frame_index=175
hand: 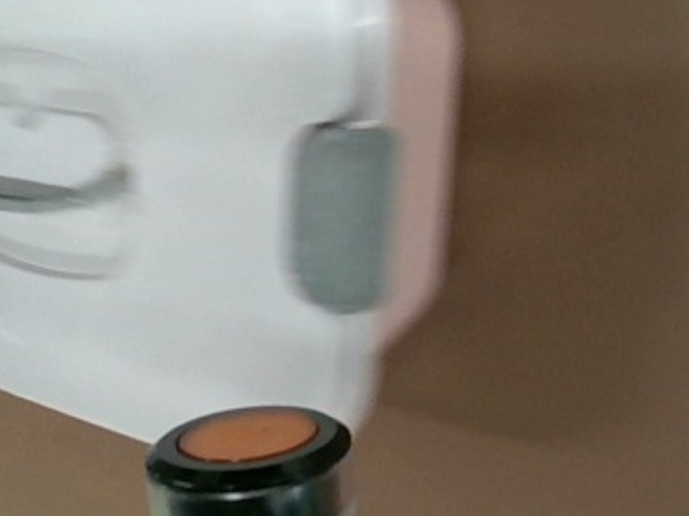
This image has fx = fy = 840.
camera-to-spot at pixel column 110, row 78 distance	33.1 centimeters
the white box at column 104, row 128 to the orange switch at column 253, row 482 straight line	24.6 centimeters
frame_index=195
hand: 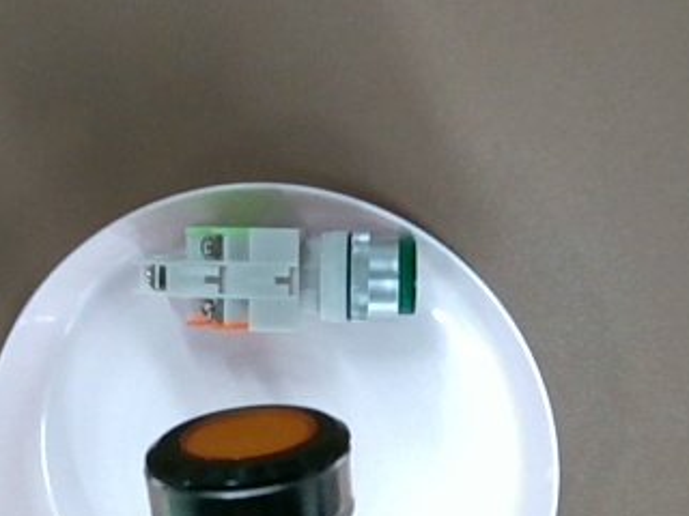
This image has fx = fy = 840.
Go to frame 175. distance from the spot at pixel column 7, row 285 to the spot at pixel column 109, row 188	9.4 centimeters
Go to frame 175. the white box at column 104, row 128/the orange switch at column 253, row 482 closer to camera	the orange switch
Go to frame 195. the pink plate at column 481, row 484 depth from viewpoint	27.1 centimeters
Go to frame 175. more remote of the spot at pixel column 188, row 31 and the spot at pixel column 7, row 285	the spot at pixel column 7, row 285
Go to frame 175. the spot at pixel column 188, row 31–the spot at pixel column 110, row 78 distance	4.5 centimeters
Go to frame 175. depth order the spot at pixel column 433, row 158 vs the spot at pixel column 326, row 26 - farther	the spot at pixel column 433, row 158
